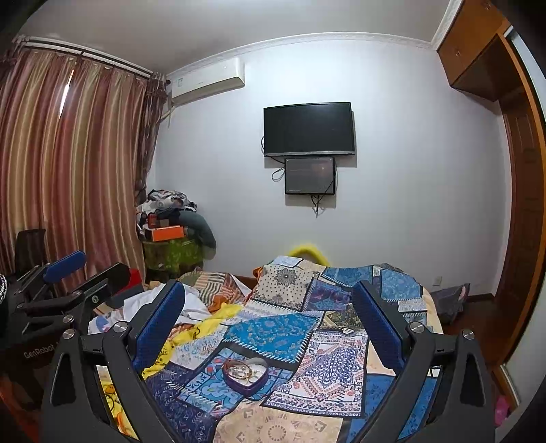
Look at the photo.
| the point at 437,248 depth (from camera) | 4.4 ft |
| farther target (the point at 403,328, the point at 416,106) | the point at 416,106 |
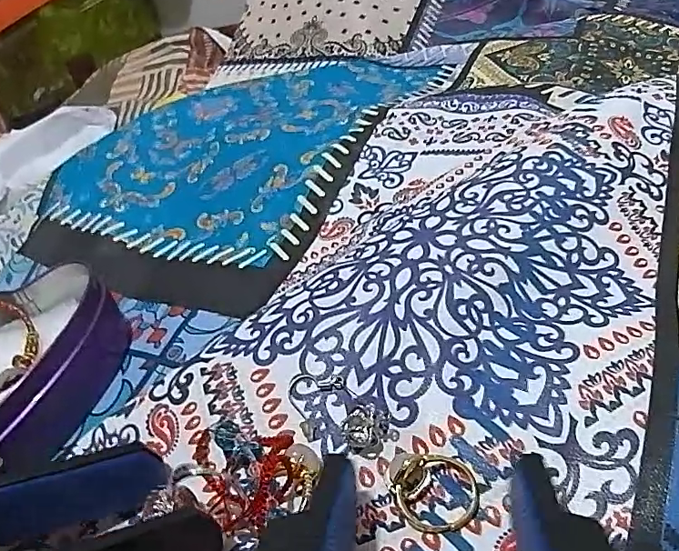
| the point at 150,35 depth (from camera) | 5.4 ft |
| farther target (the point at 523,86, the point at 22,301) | the point at 523,86 |
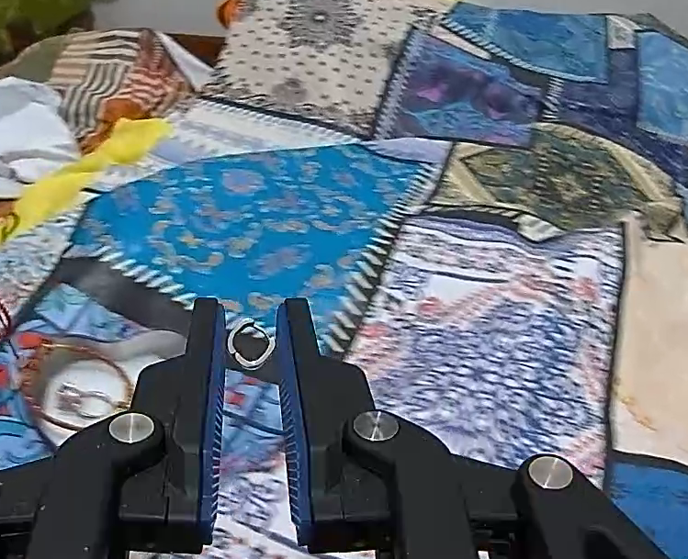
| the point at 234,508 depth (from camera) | 0.8 ft |
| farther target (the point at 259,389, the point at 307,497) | the point at 259,389 |
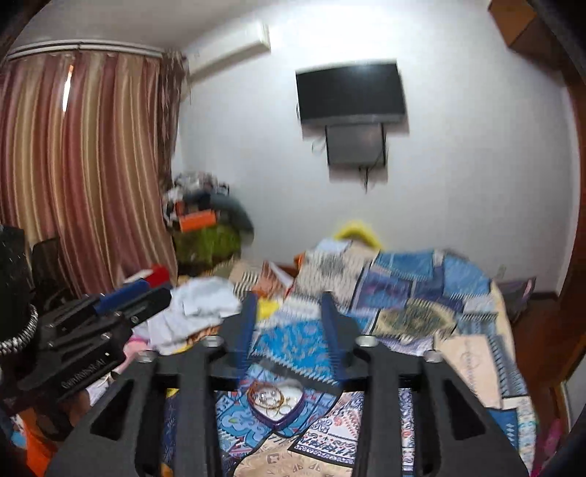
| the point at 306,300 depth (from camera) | 2.5 ft |
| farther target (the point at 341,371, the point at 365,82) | the point at 365,82 |
